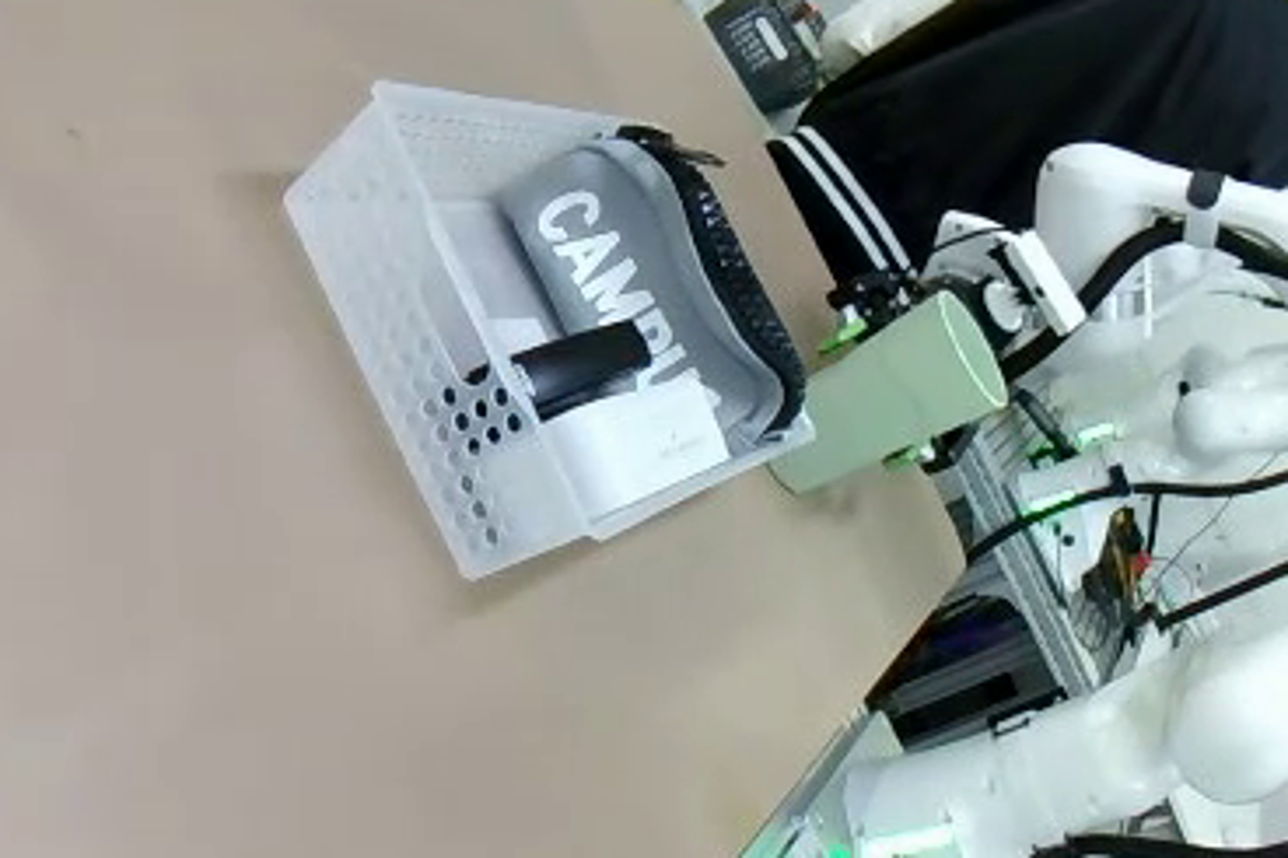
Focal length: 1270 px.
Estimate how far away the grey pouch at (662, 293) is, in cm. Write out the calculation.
Real size: about 18.7 cm
Opposite edges: (588, 144), (741, 451)
Apparent size = sqrt((741 - 588)^2 + (451 - 144)^2) = 343 px
Distance from the camera = focal length * real size / apparent size = 1270 * 18.7 / 343 = 69.2 cm
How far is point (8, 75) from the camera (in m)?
0.415
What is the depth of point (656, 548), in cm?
69.3
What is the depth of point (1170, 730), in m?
0.893
